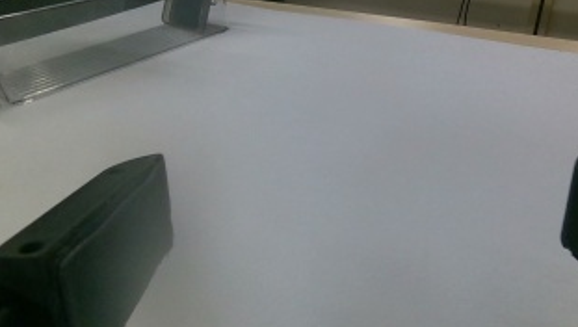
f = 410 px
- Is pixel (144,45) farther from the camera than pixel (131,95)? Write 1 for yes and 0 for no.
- 1
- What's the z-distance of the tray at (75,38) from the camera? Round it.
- 0.39 m from the camera.
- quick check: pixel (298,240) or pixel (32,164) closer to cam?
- Looks like pixel (298,240).
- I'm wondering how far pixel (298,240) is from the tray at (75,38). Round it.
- That's roughly 0.31 m.
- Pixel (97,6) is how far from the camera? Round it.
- That's 0.39 m.
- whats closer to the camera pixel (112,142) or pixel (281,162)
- Pixel (281,162), by the look of it.
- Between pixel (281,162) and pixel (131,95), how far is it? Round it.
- That's roughly 0.18 m.
